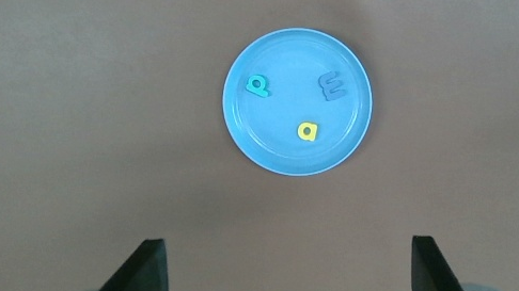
Find the true width of the blue plate at 282,138. (Unit: centimeters) Just the number. 19.9
How far does the blue plate at 282,138 lie from the point of view of this shot, in centimeters? Just the number. 57.3
